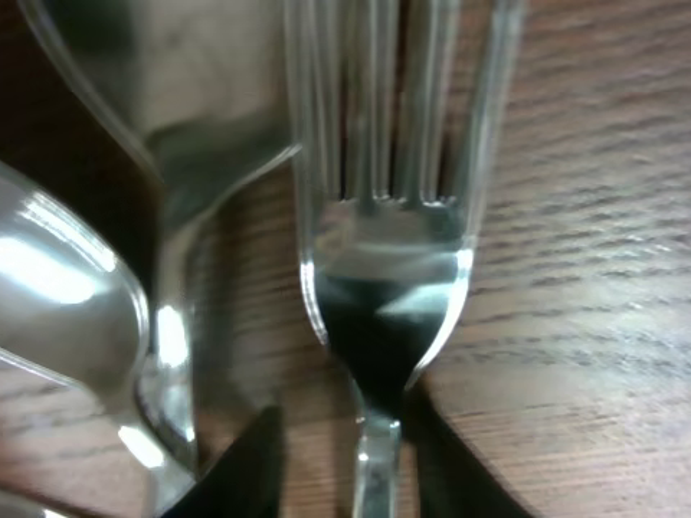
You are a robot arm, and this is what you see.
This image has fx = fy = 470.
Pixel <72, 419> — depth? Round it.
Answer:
Pixel <72, 419> sits about 10 centimetres away.
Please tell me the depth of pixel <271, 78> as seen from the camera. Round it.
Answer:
Depth: 6 centimetres.
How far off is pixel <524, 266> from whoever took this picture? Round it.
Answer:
Depth: 8 centimetres.
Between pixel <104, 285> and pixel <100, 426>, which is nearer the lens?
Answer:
pixel <104, 285>
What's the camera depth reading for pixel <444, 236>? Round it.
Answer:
Estimated at 7 centimetres.
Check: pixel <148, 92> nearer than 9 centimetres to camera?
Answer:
yes
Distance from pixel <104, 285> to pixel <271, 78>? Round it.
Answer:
It comes to 4 centimetres.
